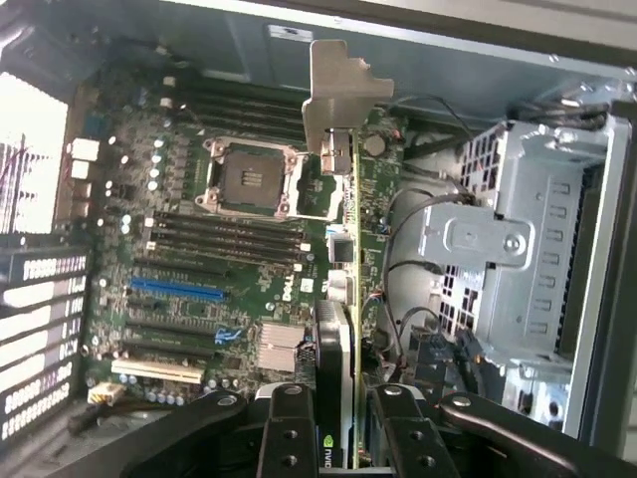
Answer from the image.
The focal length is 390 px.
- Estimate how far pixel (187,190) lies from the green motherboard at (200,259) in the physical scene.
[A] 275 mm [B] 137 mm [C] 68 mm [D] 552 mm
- [C]
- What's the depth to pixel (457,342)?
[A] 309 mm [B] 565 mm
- [A]
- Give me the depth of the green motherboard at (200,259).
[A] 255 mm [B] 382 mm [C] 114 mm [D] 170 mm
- [B]
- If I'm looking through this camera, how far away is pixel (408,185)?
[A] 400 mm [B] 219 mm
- [A]
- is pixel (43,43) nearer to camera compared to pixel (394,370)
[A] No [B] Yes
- [B]
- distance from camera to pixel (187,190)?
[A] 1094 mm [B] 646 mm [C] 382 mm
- [C]
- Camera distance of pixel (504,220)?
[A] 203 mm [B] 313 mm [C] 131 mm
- [B]
